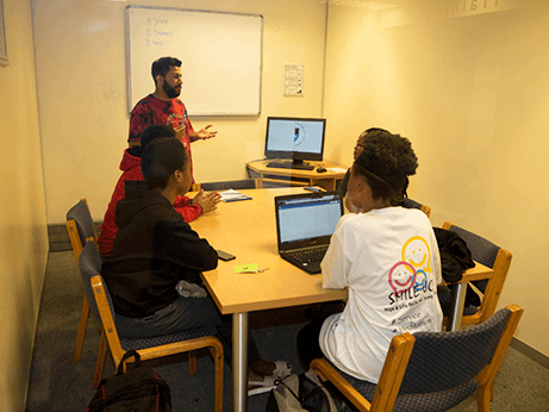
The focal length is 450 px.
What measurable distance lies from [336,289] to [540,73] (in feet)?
6.43

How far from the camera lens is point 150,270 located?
1853 millimetres

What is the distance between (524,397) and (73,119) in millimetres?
4061

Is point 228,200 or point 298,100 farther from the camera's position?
point 298,100

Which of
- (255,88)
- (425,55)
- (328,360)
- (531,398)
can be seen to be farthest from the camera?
(255,88)

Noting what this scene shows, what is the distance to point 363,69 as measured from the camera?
432cm

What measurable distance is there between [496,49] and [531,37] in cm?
26

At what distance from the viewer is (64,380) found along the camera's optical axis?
2403 millimetres

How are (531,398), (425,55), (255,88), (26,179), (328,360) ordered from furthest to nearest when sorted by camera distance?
(255,88), (425,55), (26,179), (531,398), (328,360)

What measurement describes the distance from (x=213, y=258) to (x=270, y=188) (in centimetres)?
176

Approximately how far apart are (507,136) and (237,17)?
2649 mm

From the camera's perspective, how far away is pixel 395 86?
3948 mm

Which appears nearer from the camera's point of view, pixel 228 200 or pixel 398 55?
pixel 228 200

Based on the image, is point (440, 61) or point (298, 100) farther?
point (298, 100)

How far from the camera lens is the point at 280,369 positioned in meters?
2.09

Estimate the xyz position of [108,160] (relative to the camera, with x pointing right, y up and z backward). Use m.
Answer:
(-1.56, 0.43, -4.24)

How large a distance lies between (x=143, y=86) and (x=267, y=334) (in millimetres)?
2565

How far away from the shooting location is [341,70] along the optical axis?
4542 millimetres

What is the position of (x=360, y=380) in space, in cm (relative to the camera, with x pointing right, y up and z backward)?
(31, -64, -163)

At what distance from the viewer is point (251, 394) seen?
7.58 feet

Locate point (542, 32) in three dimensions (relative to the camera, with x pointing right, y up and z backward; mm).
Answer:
(1574, 1018, -2636)

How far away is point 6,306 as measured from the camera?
188cm

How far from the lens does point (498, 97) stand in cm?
295
